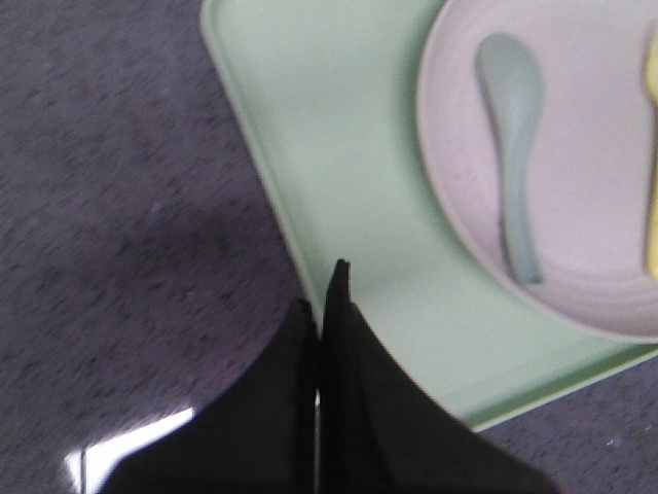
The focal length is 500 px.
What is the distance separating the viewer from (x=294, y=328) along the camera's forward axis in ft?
0.350

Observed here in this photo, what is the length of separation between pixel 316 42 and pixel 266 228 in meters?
0.103

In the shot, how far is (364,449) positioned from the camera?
0.225ft

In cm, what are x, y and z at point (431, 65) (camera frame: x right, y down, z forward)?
(5.0, -7.7, 24.7)

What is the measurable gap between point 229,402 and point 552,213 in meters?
0.248

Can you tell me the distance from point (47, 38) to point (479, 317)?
260 millimetres

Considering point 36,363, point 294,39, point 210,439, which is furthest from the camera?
point 294,39

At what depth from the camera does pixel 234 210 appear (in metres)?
0.255

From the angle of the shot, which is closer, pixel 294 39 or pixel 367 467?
pixel 367 467

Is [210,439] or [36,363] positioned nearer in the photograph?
[210,439]

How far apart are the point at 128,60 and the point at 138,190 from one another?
67mm

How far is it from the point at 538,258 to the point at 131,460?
255 millimetres

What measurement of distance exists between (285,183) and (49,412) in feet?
0.494

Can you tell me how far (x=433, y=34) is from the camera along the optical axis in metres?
0.242

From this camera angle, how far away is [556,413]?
0.271 meters

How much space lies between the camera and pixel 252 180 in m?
0.258

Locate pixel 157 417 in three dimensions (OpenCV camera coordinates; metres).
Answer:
(-0.080, 0.090, 0.237)

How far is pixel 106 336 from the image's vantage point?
0.238 m

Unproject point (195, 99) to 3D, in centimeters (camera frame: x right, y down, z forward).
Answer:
(-6.8, -6.4, 25.9)

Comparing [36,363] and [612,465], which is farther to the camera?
[612,465]

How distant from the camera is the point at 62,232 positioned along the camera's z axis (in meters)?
0.240

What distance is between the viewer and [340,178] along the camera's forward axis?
0.865 ft

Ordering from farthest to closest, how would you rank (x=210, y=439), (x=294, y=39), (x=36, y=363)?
(x=294, y=39), (x=36, y=363), (x=210, y=439)
